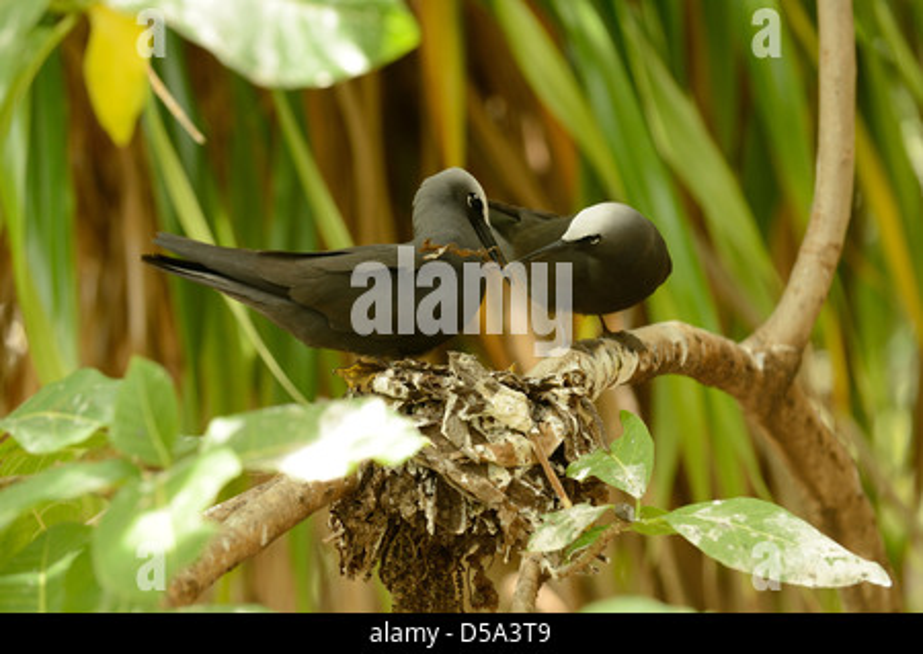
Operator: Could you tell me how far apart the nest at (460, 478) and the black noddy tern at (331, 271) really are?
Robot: 0.35 meters
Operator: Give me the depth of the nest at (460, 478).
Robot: 1.06 meters
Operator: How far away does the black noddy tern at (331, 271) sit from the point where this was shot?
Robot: 1.34 meters
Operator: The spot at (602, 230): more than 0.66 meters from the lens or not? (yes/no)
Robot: Yes
